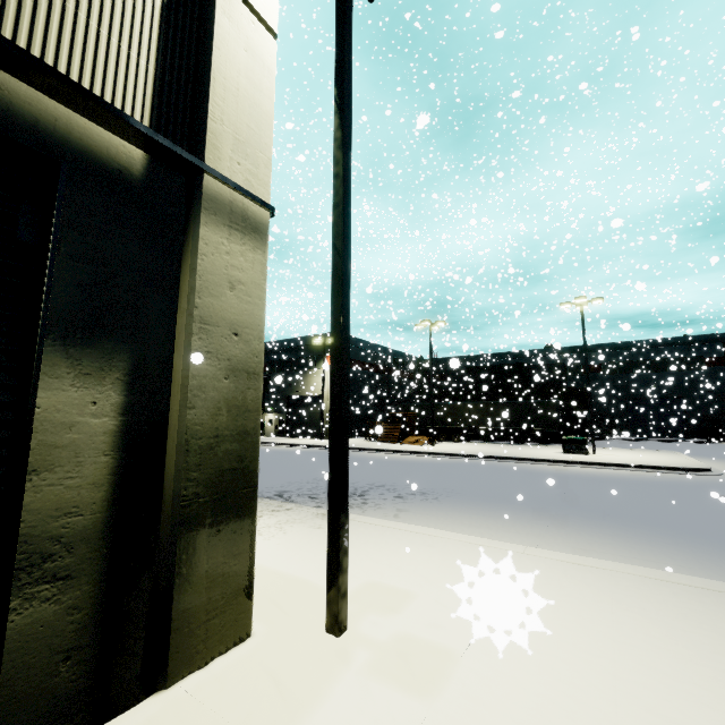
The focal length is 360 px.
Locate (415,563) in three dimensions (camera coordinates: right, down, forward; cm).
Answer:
(84, 320, 577)

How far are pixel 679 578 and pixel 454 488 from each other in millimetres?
8116

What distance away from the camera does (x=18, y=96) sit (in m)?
2.74

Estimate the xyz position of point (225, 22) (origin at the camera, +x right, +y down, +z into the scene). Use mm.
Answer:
(-1578, -3936, 4191)

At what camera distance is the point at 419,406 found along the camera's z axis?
3853 cm

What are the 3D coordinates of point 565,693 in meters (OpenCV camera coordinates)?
(1.73, 2.82, 3.08)

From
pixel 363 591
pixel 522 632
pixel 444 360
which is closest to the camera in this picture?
pixel 522 632

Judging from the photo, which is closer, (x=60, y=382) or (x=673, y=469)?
(x=60, y=382)

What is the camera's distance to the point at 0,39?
248cm

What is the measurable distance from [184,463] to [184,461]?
0.07 ft

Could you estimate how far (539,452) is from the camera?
2356 centimetres

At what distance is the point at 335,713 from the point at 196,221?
4540 millimetres

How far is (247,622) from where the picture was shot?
381cm

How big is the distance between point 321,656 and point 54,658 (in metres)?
2.17

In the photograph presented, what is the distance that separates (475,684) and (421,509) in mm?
7205

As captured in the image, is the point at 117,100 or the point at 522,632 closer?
the point at 522,632

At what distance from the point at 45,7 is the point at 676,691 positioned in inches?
305

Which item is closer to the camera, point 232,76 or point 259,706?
point 259,706

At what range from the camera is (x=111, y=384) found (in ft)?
10.2

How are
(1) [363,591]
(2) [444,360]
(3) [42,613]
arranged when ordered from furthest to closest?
(2) [444,360] → (1) [363,591] → (3) [42,613]

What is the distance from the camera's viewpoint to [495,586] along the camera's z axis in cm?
49

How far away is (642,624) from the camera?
409 centimetres

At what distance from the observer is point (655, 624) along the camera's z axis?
4.10 metres
